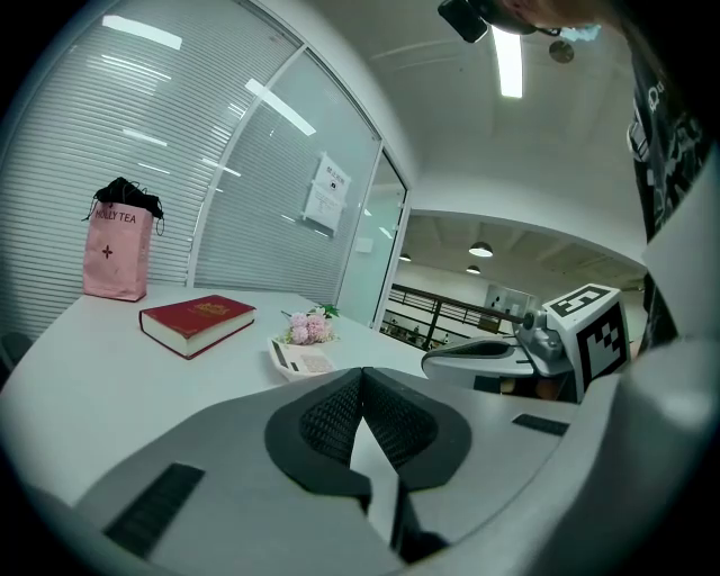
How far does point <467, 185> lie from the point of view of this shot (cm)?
Around 204.6 centimeters

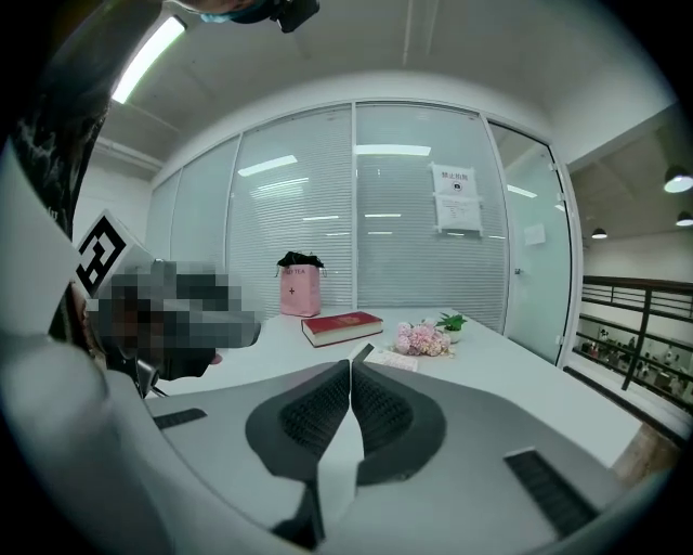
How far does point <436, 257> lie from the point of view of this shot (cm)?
Around 99.4 centimeters

